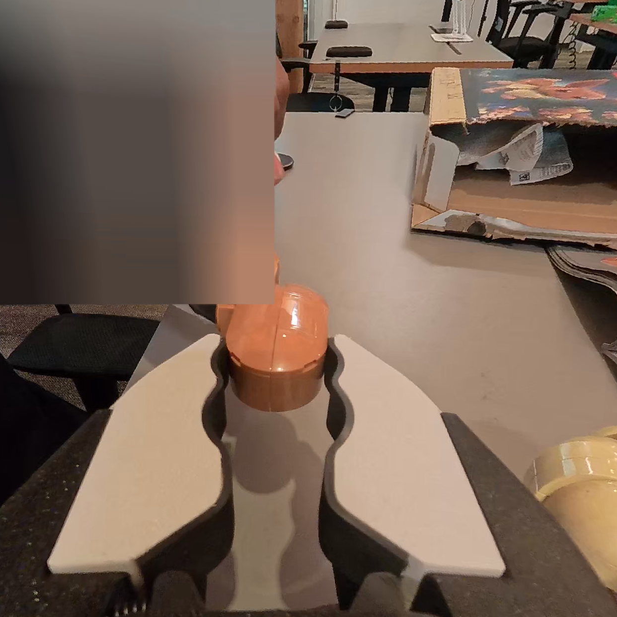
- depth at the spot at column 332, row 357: 0.120 meters
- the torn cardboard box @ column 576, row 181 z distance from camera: 0.511 meters
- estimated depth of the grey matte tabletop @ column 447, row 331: 0.297 meters
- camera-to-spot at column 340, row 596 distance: 0.154 meters
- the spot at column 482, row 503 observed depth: 0.071 meters
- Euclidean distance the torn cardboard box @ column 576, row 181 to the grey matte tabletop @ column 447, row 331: 0.335 meters
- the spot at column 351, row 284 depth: 0.343 meters
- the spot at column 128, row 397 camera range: 0.092 meters
